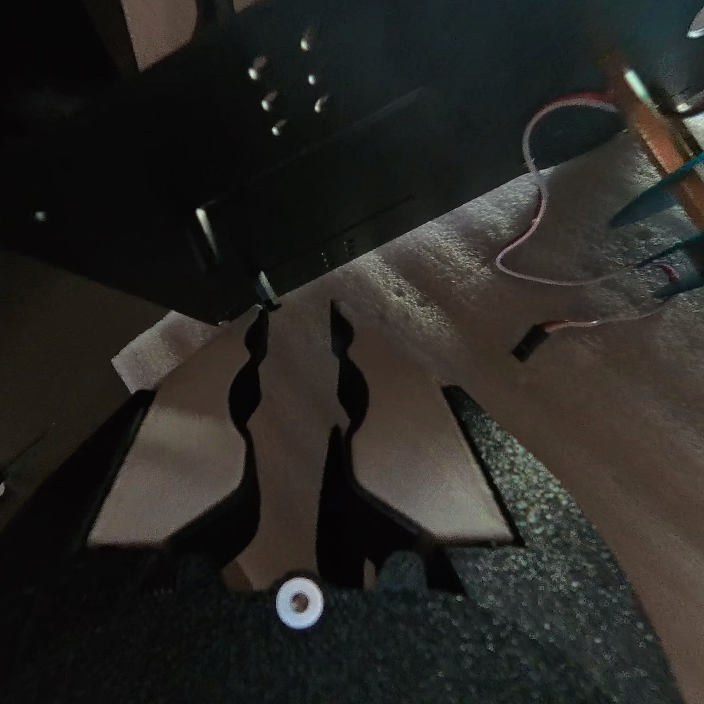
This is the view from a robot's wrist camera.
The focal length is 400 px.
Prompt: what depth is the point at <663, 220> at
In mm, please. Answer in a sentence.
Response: From the lens, the point at <663, 220> is about 186 millimeters away.

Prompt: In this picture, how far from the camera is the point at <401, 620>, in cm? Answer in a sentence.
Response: In this image, the depth of the point at <401, 620> is roughly 5.1 centimeters.

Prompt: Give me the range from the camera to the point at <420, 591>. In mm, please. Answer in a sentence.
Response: From the viewpoint of this photo, the point at <420, 591> is 55 millimeters away.

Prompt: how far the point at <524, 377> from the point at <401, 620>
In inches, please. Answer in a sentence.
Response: The real-world distance between the point at <524, 377> and the point at <401, 620> is approximately 5.3 inches.

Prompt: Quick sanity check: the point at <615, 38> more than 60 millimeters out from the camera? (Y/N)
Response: Y

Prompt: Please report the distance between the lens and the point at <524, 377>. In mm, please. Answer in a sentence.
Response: The point at <524, 377> lies at roughly 170 millimeters from the camera.

